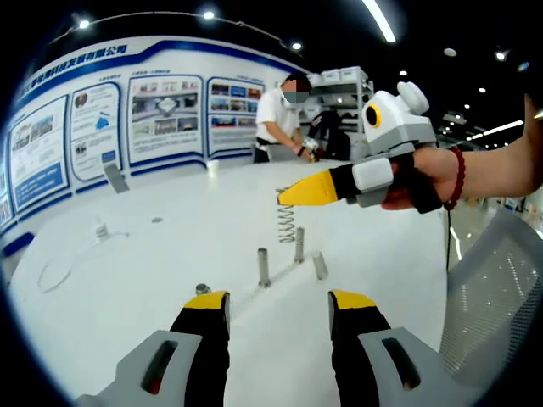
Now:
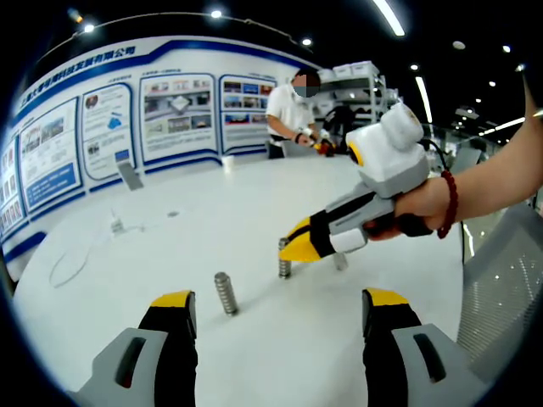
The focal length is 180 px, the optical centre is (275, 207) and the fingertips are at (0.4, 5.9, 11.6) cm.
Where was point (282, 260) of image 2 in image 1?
[261, 270]
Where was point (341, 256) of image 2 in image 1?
[322, 264]
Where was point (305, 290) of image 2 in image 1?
[286, 299]
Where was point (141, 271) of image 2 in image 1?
[126, 279]
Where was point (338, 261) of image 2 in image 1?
[318, 270]
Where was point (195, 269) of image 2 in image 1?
[177, 277]
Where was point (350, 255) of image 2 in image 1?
[331, 263]
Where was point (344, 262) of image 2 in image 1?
[325, 271]
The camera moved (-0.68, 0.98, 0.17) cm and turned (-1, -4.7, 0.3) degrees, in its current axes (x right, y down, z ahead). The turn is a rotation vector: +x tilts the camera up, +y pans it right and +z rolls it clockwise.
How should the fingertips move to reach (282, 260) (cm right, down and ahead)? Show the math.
In image 1: (261, 270)
Lens distortion: small
With the camera's turn undone = (261, 270) rotated by (1, 4.7, -0.3) degrees = (276, 266)
Disparity in x = 276 − 282 = -6 px, too small to triangulate
Depth by eye ≈ 21.4 cm
Right of the camera ≈ 0.8 cm
Down from the camera ≈ 6.5 cm
Offset = (right, down, depth) − fingertips = (0.8, 6.5, 21.4) − (0.4, 5.9, 11.6) = (0.4, 0.6, 9.8) cm
Would the fingertips close on that exact spot? no
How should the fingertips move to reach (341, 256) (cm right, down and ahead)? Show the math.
In image 1: (322, 264)
Lens distortion: small
With the camera's turn undone = (322, 264) rotated by (1, 4.7, -0.3) degrees = (338, 262)
Disparity in y = 262 − 256 = 6 px, too small to triangulate
Depth by eye ≈ 24.3 cm
Right of the camera ≈ 9.5 cm
Down from the camera ≈ 7.1 cm
Offset = (right, down, depth) − fingertips = (9.5, 7.1, 24.3) − (0.4, 5.9, 11.6) = (9.1, 1.2, 12.7) cm
Would the fingertips close on that exact spot? no
